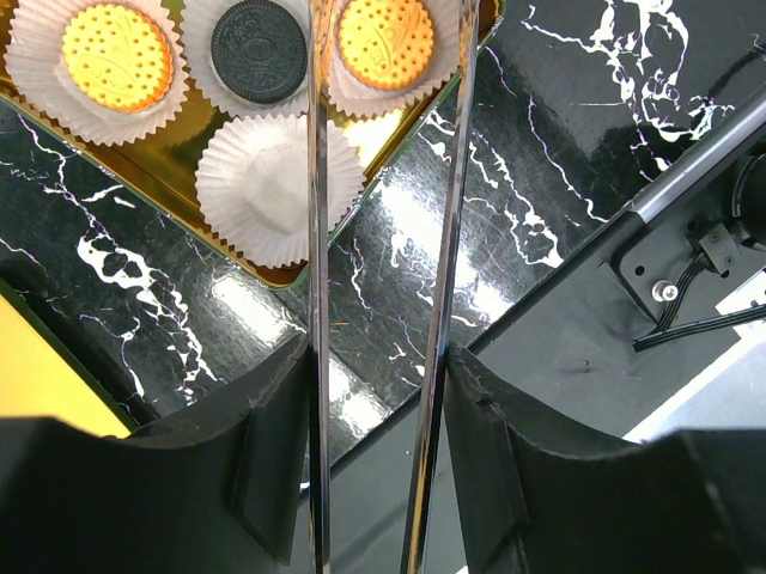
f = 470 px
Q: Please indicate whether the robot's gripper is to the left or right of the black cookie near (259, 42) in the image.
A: right
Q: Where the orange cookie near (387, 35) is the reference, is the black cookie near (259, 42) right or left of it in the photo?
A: left
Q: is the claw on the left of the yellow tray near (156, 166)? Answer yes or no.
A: No.
